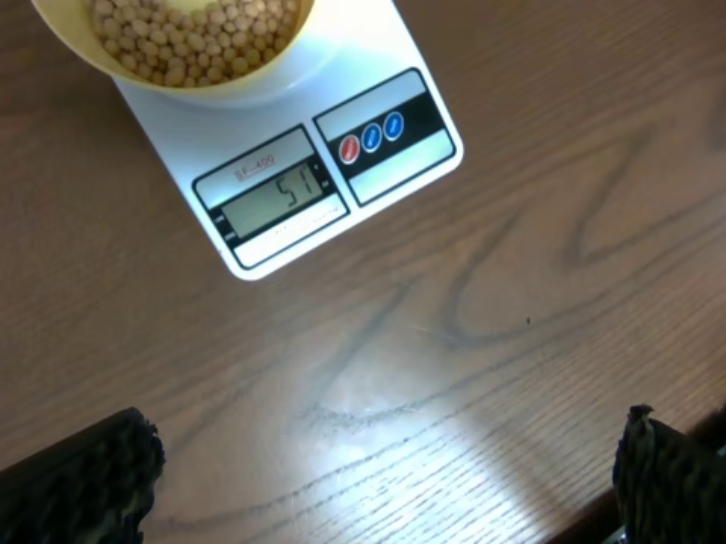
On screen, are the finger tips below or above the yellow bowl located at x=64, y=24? Below
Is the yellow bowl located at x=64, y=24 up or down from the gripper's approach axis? Up
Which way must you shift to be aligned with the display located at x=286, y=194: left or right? Left
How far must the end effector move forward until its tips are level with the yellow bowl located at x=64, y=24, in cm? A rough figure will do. 15 cm
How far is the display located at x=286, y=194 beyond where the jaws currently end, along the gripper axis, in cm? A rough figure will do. 19 cm
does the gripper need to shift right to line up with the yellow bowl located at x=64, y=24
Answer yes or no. No
